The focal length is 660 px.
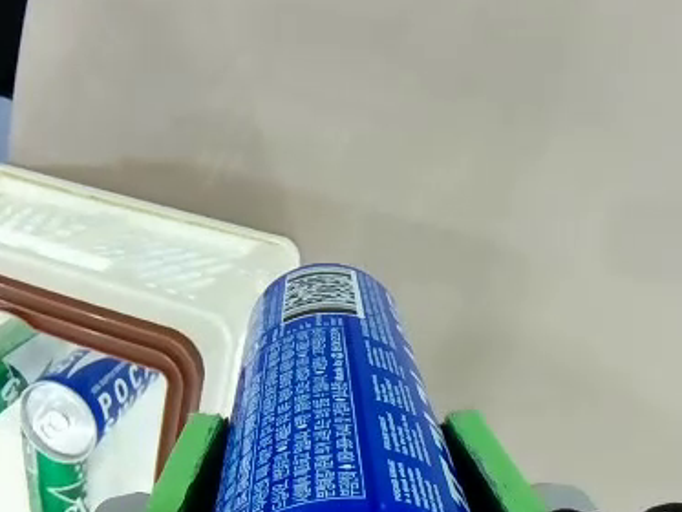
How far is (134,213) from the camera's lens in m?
0.43

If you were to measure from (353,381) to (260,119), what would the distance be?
318 millimetres

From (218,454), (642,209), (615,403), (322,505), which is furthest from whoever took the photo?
(615,403)

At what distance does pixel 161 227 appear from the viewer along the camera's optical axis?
1.360 feet

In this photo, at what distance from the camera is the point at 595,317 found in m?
0.43

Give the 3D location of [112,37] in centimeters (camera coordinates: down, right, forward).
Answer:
(-15.2, -15.8, 42.4)

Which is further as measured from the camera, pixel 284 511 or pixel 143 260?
pixel 143 260

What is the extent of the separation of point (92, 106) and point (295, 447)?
391mm

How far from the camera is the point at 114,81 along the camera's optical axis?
43.1 cm

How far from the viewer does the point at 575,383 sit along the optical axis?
43.9 centimetres

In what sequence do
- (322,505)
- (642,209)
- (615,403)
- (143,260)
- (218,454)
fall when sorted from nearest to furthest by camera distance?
(322,505)
(218,454)
(143,260)
(642,209)
(615,403)

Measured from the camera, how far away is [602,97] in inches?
15.48

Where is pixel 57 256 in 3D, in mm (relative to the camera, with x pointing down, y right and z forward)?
(0, -143, 315)

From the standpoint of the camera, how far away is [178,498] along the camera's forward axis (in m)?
0.11

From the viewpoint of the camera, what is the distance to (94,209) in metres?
0.42

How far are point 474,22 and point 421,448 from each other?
33.8 cm

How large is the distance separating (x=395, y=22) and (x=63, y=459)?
336 millimetres

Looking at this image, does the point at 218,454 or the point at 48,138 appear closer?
the point at 218,454

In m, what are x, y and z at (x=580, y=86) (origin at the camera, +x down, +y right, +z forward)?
(-0.107, 0.152, 0.394)

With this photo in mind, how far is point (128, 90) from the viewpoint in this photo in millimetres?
432

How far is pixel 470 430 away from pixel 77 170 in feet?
1.30

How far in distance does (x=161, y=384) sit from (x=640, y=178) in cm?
37.0

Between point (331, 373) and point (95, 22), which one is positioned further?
point (95, 22)
